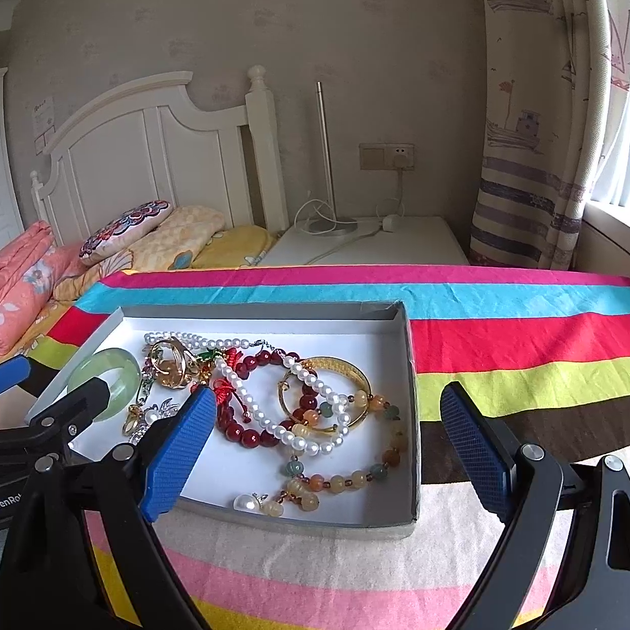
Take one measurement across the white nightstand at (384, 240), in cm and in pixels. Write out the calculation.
True size ≈ 50.7 cm
Edge pixels: (277, 242), (456, 240)
Apparent size = √((456 − 277)² + (242 − 240)²) = 179 px
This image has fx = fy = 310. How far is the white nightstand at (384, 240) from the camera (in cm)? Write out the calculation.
Depth = focal length × true size / apparent size = 310 × 50.7 / 179 = 87.8 cm
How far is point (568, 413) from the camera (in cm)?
16.1
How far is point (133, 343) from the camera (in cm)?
27.5
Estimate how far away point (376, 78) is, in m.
0.772
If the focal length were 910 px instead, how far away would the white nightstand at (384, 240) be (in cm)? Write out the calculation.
Depth = focal length × true size / apparent size = 910 × 50.7 / 179 = 257.7 cm
